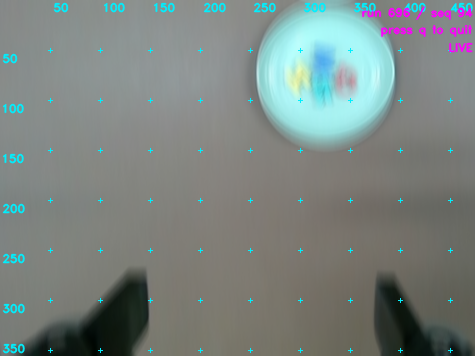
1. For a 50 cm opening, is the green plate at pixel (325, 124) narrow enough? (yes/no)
yes
